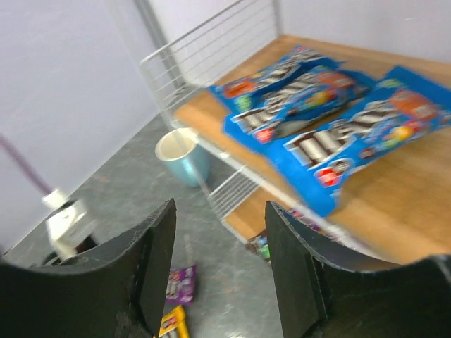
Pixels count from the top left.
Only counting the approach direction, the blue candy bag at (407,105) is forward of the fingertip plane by 75 mm.
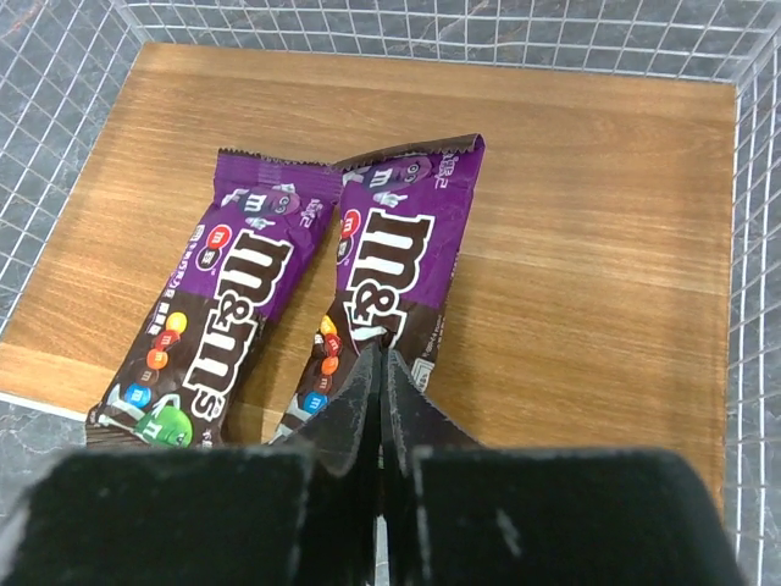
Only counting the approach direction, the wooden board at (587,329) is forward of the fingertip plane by 21 mm.
